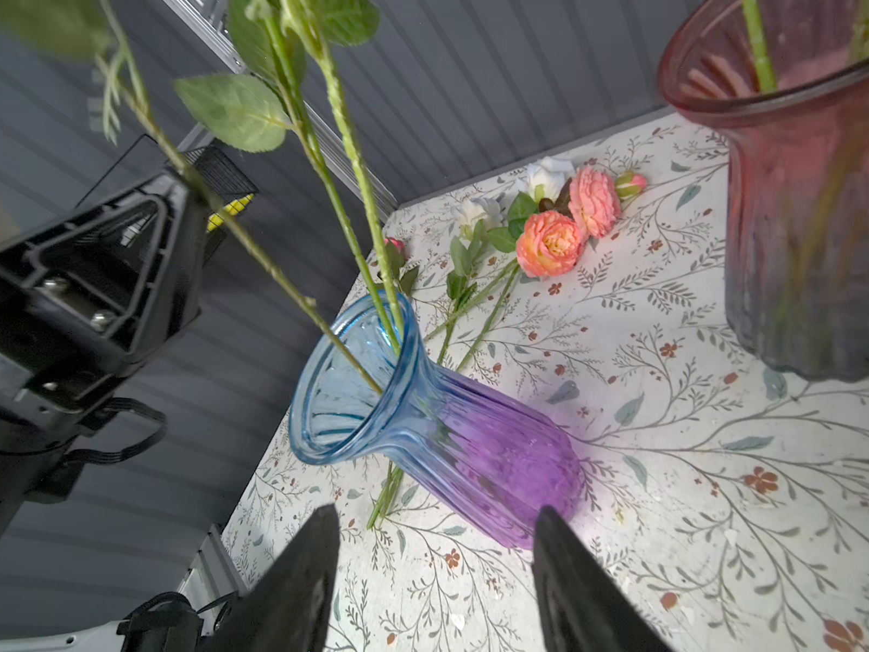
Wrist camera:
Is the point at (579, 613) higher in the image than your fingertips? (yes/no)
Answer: no
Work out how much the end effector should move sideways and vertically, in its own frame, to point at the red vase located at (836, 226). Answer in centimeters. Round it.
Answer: 18 right / 5 up
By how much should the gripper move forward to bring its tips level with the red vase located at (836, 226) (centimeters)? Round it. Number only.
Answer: 10
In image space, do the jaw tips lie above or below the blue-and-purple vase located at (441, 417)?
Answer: below
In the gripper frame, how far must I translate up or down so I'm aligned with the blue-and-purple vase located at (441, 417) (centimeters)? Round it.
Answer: 6 down
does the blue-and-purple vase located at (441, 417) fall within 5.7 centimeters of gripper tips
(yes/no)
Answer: no
